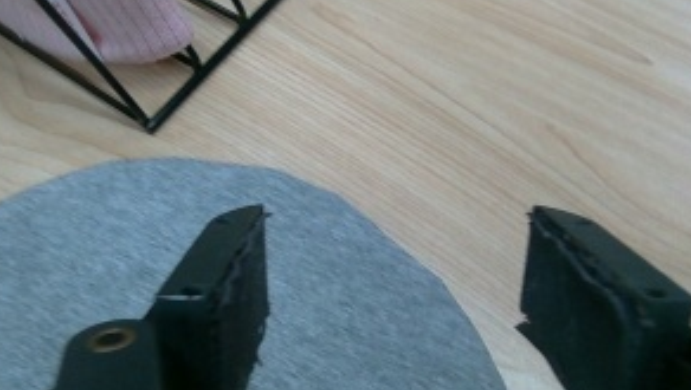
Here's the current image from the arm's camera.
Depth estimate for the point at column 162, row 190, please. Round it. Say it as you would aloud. Seven inches.
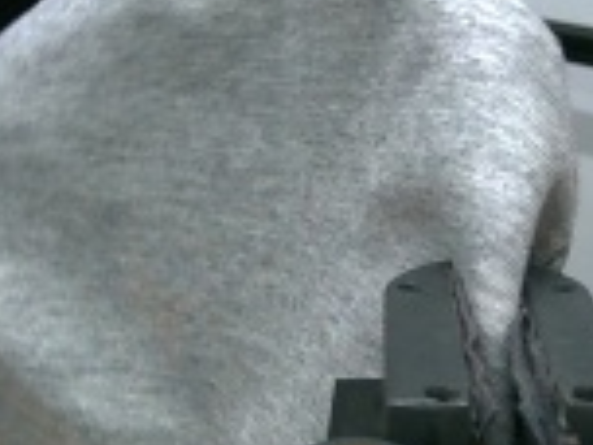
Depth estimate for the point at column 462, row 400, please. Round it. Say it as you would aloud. Three inches.
